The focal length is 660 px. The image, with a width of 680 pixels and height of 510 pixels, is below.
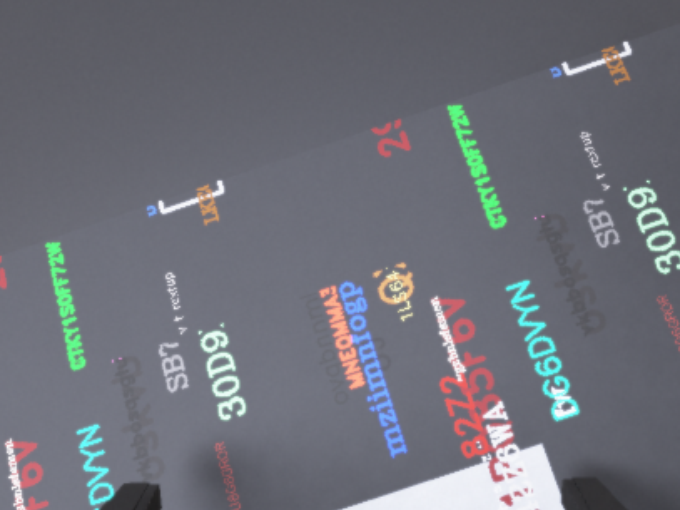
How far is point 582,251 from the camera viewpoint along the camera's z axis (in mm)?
125

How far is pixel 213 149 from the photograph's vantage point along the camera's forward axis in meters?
0.16

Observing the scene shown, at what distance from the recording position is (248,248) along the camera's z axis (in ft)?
0.45

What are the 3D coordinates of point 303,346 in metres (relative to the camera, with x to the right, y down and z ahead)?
(-0.007, 0.018, 0.129)

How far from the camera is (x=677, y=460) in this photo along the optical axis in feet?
0.37

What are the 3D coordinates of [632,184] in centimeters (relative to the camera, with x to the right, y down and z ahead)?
(5.7, -1.4, 12.7)

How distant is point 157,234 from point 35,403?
0.135ft

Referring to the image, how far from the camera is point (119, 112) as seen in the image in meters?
0.17

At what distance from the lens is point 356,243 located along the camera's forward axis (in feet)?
0.44

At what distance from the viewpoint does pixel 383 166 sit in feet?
0.45

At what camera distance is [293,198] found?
138 mm
